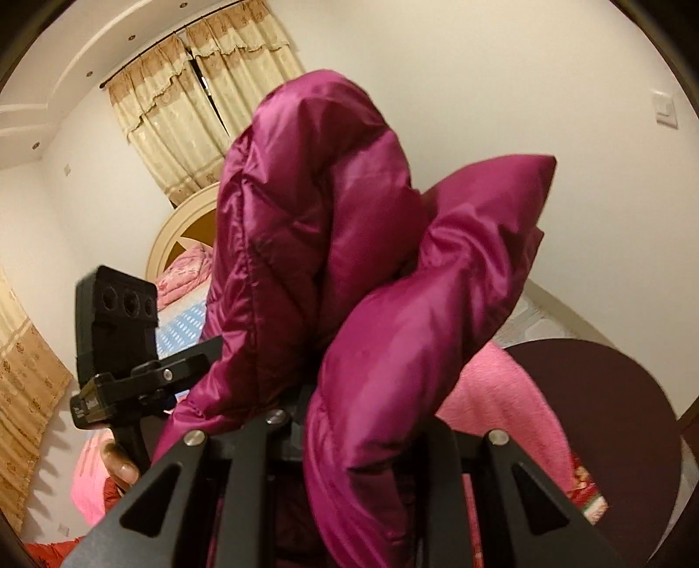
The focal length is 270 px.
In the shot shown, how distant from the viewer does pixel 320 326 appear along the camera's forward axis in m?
0.095

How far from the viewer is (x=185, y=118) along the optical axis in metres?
1.494

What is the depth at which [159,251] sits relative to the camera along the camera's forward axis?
1.941 meters

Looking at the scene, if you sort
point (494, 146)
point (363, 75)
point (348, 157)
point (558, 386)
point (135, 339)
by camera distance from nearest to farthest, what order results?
point (348, 157) < point (135, 339) < point (558, 386) < point (494, 146) < point (363, 75)

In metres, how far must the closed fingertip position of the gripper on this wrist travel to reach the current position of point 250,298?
0.067

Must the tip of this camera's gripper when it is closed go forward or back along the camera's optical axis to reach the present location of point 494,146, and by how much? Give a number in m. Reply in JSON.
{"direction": "forward", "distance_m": 0.907}

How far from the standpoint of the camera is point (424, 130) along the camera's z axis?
58.80 inches

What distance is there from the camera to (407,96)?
138.8 centimetres

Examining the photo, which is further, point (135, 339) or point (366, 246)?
point (135, 339)

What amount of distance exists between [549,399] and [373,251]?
0.495 m

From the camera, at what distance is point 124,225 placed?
175.9 cm

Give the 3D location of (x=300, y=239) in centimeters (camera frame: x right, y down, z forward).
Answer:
(-1.3, -1.8, 8.2)

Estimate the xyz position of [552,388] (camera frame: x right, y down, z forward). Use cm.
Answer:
(39.2, 16.8, 36.4)

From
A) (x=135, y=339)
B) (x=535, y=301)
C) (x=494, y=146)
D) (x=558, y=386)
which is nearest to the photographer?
(x=135, y=339)

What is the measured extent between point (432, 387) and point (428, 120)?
1843 mm

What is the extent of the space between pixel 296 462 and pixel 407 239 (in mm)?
77

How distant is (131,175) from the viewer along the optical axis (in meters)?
1.584

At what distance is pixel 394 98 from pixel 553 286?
163.7cm

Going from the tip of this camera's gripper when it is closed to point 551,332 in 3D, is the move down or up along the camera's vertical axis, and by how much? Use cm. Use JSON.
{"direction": "down", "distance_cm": 15.3}

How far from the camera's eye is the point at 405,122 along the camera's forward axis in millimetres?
1624

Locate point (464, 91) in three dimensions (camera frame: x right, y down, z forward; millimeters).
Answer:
(625, -1054, 958)

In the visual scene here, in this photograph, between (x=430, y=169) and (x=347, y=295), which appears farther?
(x=430, y=169)

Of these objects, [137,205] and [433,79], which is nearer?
[433,79]

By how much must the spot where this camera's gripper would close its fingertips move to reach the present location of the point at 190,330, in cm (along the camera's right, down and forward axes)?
(-71.7, 11.7, 98.9)

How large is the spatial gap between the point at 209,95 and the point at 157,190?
0.906 meters

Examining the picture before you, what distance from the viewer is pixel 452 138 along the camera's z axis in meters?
1.301

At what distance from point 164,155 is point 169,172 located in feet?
0.532
